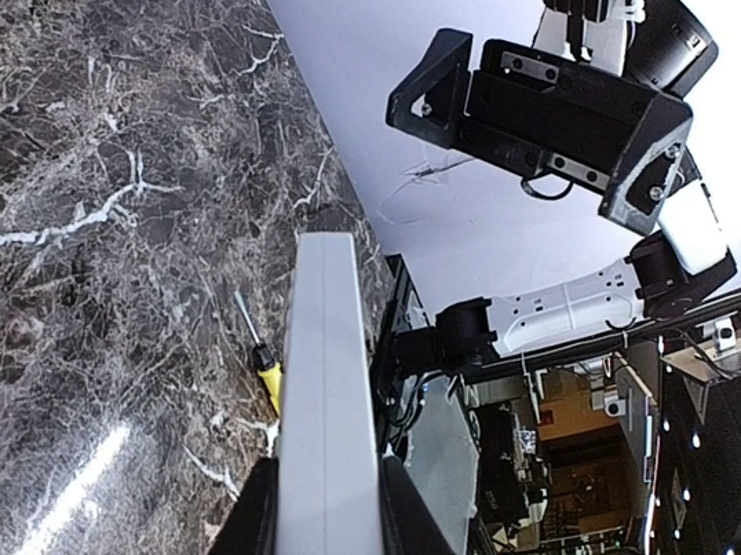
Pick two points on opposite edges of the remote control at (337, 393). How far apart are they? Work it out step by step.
Actual span ≈ 1.9 cm
Edge pixels: (283, 393), (369, 393)
Span in the image = 369 - 283 = 86 px
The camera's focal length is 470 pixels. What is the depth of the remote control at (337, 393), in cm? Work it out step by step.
Depth = focal length · actual span / span in the image = 470 · 1.9 / 86 = 10.4 cm
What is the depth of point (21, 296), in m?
0.20
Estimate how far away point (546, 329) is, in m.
0.51
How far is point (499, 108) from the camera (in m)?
0.24
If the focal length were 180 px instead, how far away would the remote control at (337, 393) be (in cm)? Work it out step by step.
Depth = focal length · actual span / span in the image = 180 · 1.9 / 86 = 4.0 cm
